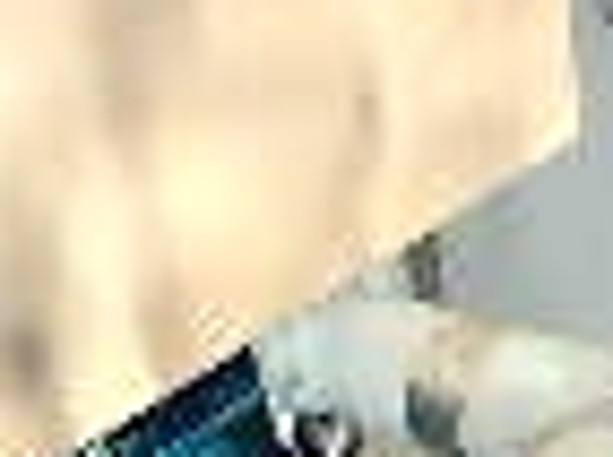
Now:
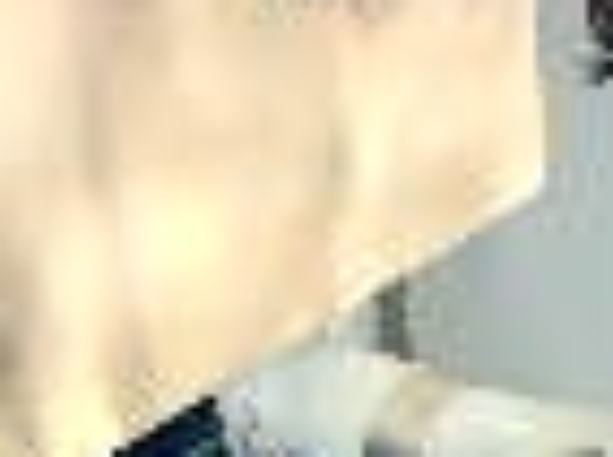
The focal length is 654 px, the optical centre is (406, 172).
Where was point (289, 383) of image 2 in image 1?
[326, 331]
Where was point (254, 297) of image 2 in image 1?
[287, 249]
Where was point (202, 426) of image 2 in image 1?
[238, 382]
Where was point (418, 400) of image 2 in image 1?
[459, 347]
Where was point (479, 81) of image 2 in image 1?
[506, 22]
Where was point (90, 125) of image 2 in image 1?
[109, 78]
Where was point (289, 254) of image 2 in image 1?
[320, 203]
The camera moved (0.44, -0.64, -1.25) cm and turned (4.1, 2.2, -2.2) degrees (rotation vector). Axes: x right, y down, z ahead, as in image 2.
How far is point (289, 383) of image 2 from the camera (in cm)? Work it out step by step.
Match in image 1: (326, 331)
Lens distortion: too large to triangulate
Depth ~ 44.9 cm
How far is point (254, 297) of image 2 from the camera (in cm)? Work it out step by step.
Match in image 1: (287, 249)
Lens distortion: small
Corrected for the turn = (287, 249) rotated by (-4.1, -2.2, 2.2) degrees = (256, 293)
Parallax in y = 293 - 297 = -4 px, too small to triangulate
Depth ~ 41.4 cm
